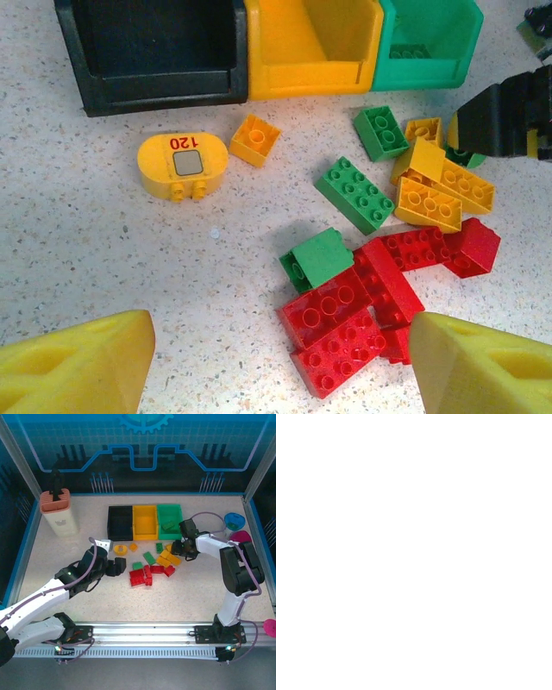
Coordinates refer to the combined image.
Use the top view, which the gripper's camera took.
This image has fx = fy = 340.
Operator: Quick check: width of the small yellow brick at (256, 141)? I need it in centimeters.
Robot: Approximately 3 centimeters.
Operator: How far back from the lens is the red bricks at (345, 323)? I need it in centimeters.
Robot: About 24 centimeters.
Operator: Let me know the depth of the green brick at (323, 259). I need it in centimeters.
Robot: About 24 centimeters from the camera.
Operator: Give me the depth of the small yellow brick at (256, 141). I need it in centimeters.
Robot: It's 28 centimeters away.
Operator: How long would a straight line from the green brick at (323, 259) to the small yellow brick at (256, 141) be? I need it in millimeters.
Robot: Just about 113 millimeters.
